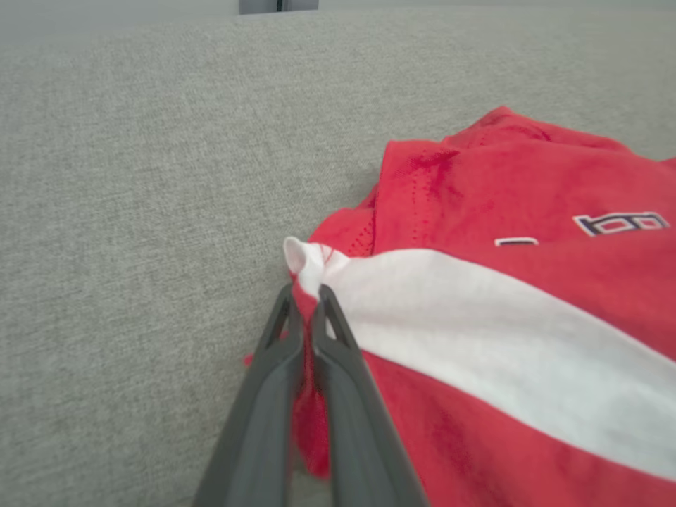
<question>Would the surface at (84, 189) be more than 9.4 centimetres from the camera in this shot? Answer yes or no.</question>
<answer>Yes</answer>
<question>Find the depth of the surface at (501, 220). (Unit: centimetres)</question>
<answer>Roughly 12.8 centimetres.</answer>
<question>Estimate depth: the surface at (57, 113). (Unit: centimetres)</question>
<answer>The surface at (57, 113) sits about 13.8 centimetres away.</answer>
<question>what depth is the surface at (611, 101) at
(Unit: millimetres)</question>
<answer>The camera is 231 millimetres from the surface at (611, 101).</answer>
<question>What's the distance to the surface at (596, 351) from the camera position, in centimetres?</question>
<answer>About 10.6 centimetres.</answer>
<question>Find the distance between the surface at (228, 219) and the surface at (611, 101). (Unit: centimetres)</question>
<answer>That's roughly 25.5 centimetres.</answer>
